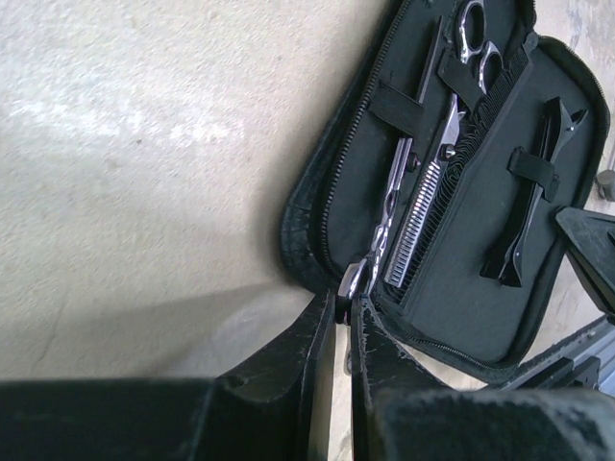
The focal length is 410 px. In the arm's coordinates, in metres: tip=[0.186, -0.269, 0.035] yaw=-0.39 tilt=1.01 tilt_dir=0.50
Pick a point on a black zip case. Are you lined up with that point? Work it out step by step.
Black zip case: pixel (462, 309)
Going straight down, the gripper lands at: (296, 287)
Gap right in the image ≈ 0.104 m
Gap up in the image ≈ -0.029 m
Image right, in the arm's axes = (cos(yaw), sin(yaw)) = (cos(-0.39), sin(-0.39)) = (0.925, -0.380)
Image up, in the arm's axes = (-sin(yaw), cos(yaw)) = (0.380, 0.925)
Move = gap right × image right + gap up × image up = 0.104 × (0.925, -0.380) + (-0.029) × (0.380, 0.925) = (0.085, -0.066) m
Target = tip + move = (0.186, -0.269) + (0.085, -0.066) = (0.271, -0.335) m
Length of the move = √(0.085² + (-0.066)²) = 0.108 m
Lined up (within 0.02 m)? 0.108 ≥ 0.02, so no
